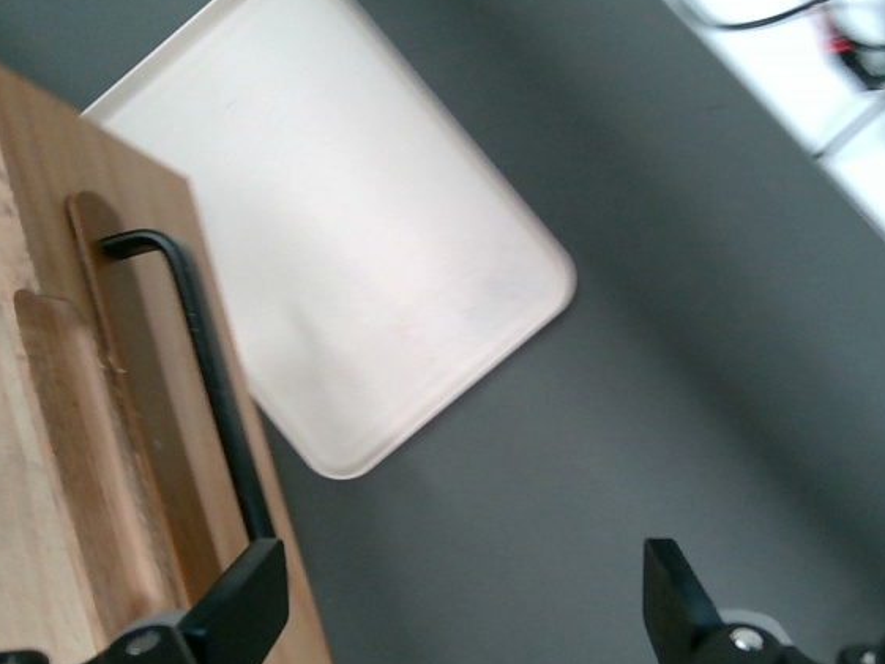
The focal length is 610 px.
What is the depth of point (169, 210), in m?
0.28
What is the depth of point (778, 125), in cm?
50.5
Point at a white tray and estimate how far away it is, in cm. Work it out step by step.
Pixel: (385, 270)
Opposite edges: (172, 38), (463, 390)
Span in the image = √((463 - 172)² + (390 - 38)²) = 457 px
Actual span ≈ 39.4 cm
Distance from the camera = focal length · actual span / span in the image = 610 · 39.4 / 457 = 52.6 cm
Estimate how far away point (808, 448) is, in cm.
50.3
